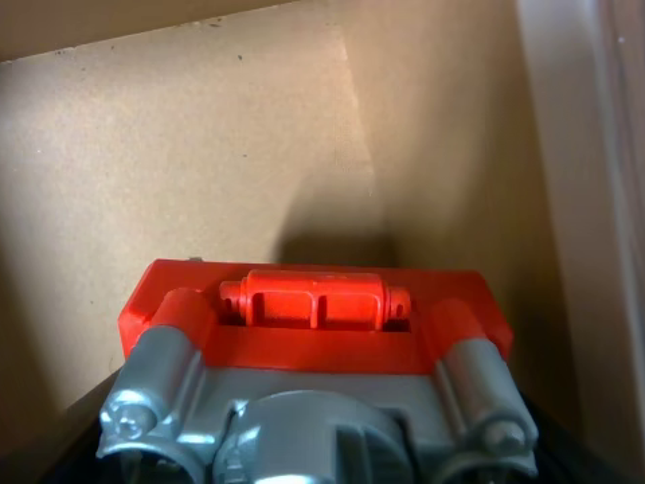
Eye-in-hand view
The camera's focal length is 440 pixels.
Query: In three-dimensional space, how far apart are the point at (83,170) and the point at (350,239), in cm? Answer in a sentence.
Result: The segment joining the point at (83,170) and the point at (350,239) has a length of 9.6 centimeters.
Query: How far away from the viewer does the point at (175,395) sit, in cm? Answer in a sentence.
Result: The camera sees the point at (175,395) at a depth of 6.3 centimeters.
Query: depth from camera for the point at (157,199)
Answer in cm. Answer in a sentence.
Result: The camera is separated from the point at (157,199) by 14.9 centimeters.
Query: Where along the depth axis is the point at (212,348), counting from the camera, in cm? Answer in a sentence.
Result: Measured from the camera, the point at (212,348) is 7.5 centimeters away.
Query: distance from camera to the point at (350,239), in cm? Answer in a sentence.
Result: In this image, the depth of the point at (350,239) is roughly 16.6 centimeters.
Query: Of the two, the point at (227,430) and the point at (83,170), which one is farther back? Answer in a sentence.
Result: Depth comparison of the point at (227,430) and the point at (83,170): the farther is the point at (83,170).
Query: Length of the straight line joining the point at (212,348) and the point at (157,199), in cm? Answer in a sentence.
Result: The distance from the point at (212,348) to the point at (157,199) is 8.9 centimeters.
